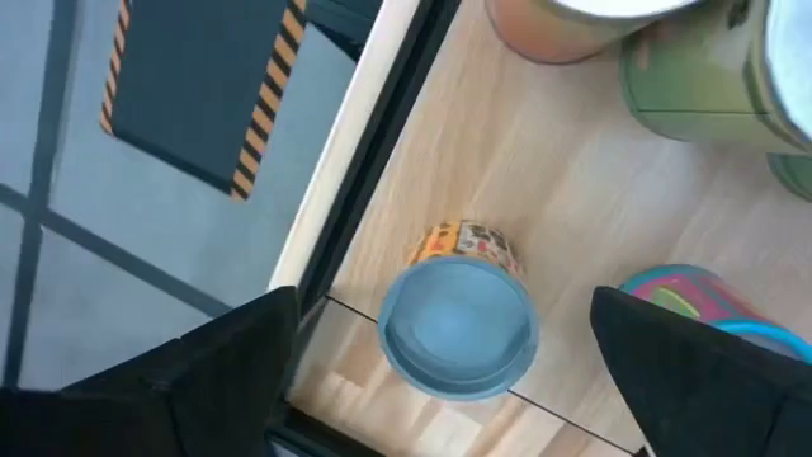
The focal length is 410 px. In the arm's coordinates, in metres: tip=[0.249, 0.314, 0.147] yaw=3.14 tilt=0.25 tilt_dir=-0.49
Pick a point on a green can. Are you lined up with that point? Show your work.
Green can: at (717, 64)
Where the gripper would land: (467, 248)
Offset right in the picture ≈ 0.067 m
Offset up in the picture ≈ 0.062 m
Picture right, in the arm's axes = (cos(yaw), sin(yaw)) = (cos(3.14), sin(3.14)) = (-1.000, 0.002)
Picture up, in the arm's axes = (-sin(yaw), cos(yaw)) = (-0.002, -1.000)
Move = offset right × picture right + offset up × picture up = 0.067 × (-1.000, 0.002) + 0.062 × (-0.002, -1.000) = (-0.067, -0.062) m
New position = tip + move = (0.249, 0.314) + (-0.067, -0.062) = (0.182, 0.252) m
Length of the move = √((-0.067)² + (-0.062)²) = 0.091 m
Lined up (within 0.02 m)? 0.091 ≥ 0.02, so no
